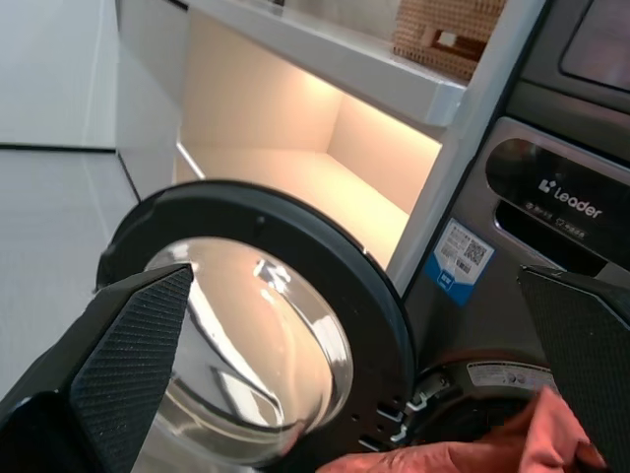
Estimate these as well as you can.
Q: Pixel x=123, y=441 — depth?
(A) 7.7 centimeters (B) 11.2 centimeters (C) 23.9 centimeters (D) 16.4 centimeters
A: A
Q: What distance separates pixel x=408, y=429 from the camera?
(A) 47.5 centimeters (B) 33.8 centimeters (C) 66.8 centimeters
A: A
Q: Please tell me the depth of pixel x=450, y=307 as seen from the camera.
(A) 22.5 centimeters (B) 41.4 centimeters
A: B
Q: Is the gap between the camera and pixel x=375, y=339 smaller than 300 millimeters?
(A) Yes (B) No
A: B
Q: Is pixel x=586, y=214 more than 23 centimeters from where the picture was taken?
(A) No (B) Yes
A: B
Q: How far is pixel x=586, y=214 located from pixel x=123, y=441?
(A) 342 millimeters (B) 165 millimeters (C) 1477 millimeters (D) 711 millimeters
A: A
